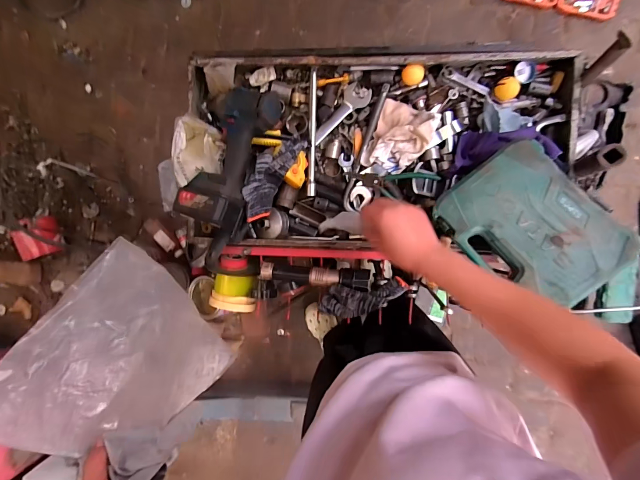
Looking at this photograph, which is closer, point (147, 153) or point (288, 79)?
point (288, 79)

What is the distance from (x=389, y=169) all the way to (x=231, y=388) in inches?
46.64

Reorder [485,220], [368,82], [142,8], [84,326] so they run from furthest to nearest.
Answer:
1. [142,8]
2. [368,82]
3. [485,220]
4. [84,326]

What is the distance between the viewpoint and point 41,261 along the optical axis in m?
1.461

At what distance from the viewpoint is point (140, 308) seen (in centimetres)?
46.1

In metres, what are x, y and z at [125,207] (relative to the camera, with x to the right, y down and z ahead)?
(-0.802, -0.133, 1.415)

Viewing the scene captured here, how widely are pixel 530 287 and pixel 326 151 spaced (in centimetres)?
41.7

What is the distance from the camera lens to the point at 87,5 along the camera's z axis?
1.290 meters

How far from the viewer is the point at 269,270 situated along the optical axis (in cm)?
65.2

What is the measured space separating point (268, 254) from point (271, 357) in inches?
34.29

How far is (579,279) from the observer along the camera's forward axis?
0.498 meters

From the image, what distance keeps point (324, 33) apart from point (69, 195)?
1.211 metres

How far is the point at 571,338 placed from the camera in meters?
0.323

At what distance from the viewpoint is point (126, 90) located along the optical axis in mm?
1348

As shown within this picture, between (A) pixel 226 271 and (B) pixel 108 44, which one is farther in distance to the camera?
(B) pixel 108 44

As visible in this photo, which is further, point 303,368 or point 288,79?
point 303,368

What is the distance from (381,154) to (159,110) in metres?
1.122

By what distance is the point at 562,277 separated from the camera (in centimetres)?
50.5

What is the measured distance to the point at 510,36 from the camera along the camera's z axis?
1.196 meters

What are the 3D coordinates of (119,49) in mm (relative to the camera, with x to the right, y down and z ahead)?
(-766, -728, 1314)

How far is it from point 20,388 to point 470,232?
60.4 cm

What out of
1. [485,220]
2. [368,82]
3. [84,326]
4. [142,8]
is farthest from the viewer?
[142,8]

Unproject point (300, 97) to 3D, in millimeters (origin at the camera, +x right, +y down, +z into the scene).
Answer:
(-37, -274, 660)
